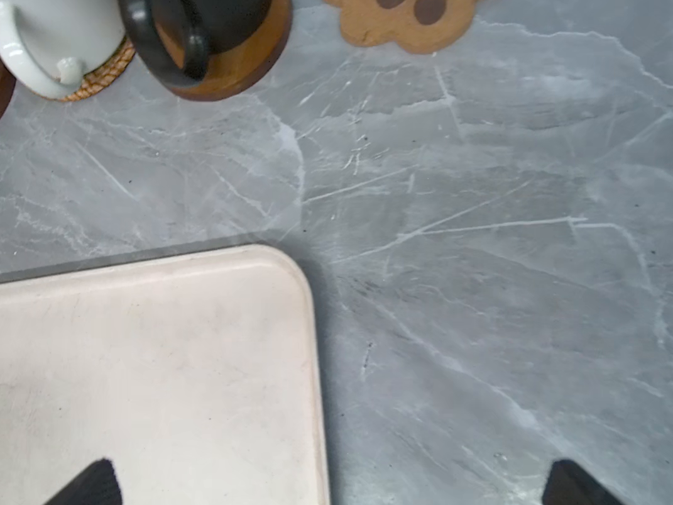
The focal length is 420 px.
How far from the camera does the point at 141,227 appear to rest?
274 millimetres

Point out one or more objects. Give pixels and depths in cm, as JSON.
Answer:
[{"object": "coaster", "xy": [401, 33], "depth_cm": 25.9}]

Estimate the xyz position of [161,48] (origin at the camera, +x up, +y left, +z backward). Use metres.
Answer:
(0.095, 0.087, -0.211)

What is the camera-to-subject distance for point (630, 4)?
24.2 centimetres

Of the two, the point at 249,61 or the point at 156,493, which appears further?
the point at 249,61

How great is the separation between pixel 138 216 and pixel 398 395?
193 millimetres

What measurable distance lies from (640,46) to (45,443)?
1.332 feet

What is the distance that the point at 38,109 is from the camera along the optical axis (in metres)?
0.310

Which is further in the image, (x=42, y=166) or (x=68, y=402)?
(x=42, y=166)

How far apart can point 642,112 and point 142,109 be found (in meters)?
0.310

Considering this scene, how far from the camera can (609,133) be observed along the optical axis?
0.754ft

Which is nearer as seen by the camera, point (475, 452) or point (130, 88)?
point (475, 452)

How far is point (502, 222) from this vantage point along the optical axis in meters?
0.232

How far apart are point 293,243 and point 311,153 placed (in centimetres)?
5.4

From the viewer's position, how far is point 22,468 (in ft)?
0.830

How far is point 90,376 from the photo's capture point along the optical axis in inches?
10.09

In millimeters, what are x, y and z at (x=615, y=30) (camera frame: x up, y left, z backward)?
(120, -161, -240)

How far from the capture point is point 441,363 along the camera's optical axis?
0.223 m
